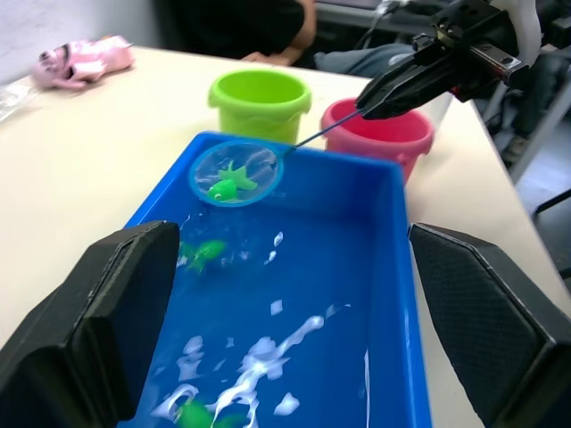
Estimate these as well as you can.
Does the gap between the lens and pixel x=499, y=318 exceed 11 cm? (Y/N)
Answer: N
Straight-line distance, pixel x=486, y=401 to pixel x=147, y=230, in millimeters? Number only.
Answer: 78
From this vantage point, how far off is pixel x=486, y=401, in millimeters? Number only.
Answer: 66
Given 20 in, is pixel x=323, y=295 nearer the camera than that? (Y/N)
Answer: Y
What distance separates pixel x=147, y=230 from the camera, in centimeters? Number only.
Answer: 7.8
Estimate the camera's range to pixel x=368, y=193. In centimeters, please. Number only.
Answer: 29.9
